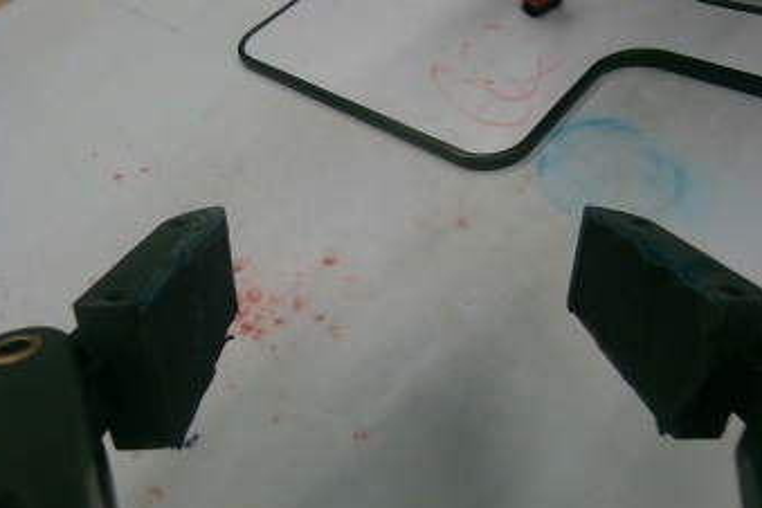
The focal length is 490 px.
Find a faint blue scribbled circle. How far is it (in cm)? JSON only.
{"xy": [603, 165], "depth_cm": 16.4}
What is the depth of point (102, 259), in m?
0.181
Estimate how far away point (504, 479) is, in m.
0.117
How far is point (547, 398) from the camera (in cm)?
12.6
